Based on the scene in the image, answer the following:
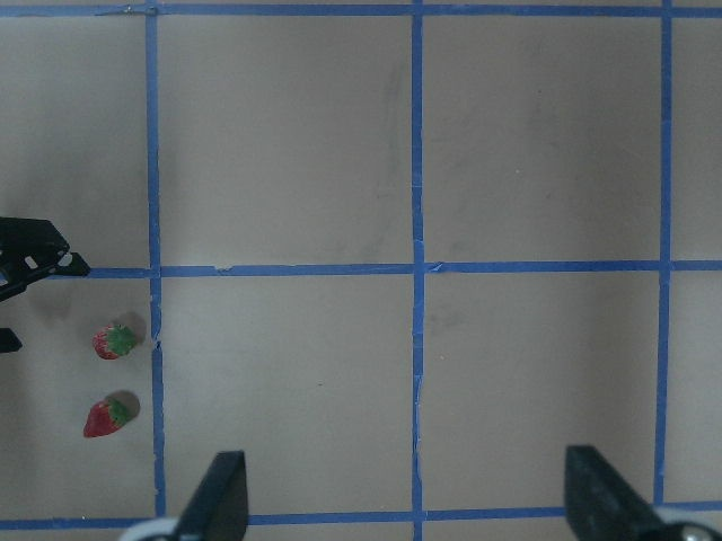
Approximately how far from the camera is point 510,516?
0.508 m

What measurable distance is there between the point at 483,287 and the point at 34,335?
0.420m

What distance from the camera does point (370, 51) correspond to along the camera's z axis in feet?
1.580

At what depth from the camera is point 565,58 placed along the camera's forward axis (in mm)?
488

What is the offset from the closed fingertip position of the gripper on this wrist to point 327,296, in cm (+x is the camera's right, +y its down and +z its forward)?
(-4.5, -3.5, 33.0)

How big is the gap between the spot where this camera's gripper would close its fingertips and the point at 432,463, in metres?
0.368

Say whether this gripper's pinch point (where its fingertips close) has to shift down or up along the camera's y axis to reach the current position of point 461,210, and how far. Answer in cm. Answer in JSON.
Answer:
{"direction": "up", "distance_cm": 11.7}

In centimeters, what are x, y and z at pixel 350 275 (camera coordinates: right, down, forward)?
(-1.1, 0.3, 49.1)

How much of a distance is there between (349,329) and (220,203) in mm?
167

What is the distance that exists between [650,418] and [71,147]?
60.4cm

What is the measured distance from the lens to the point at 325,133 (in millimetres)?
484

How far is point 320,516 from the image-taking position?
50.1 cm

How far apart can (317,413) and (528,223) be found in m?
0.268

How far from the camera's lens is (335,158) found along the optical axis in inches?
19.10

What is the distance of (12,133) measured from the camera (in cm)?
47.2

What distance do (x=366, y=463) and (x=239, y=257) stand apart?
0.230 metres

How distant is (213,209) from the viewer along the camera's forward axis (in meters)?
0.483

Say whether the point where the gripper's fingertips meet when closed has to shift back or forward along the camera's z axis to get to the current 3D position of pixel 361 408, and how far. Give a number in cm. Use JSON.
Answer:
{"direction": "forward", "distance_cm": 33.6}

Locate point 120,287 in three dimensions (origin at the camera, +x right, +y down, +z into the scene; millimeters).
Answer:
(-223, 14, 482)

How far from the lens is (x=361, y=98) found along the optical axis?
19.03 inches

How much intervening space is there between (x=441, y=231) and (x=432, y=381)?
0.143m

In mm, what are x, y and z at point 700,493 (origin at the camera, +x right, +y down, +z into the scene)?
(334, 219, 514)
